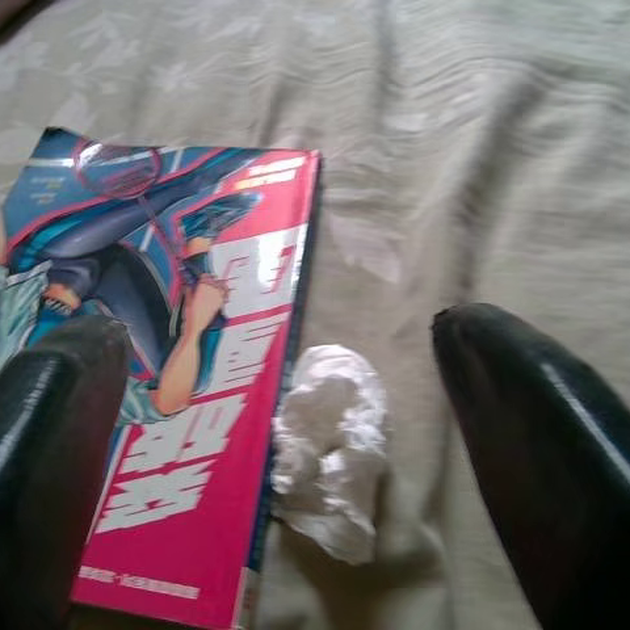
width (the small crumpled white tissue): 3 cm
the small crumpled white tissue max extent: 6 cm
